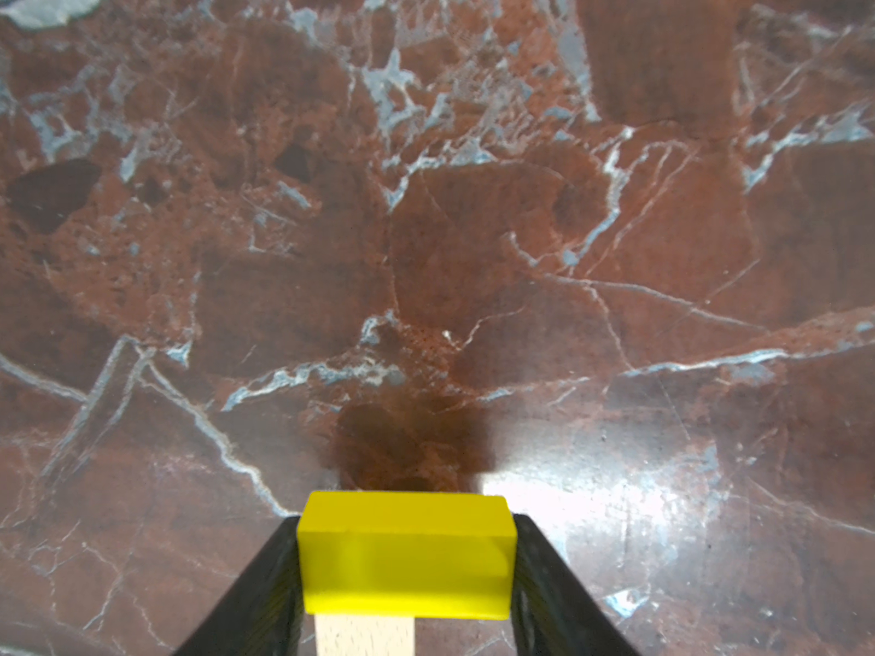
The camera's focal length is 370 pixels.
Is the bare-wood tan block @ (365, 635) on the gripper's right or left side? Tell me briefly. To grasp the bare-wood tan block @ (365, 635), the jaws have to slide left.
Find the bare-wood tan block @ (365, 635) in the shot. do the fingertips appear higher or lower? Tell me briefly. In the shot, the fingertips appear higher than the bare-wood tan block @ (365, 635).
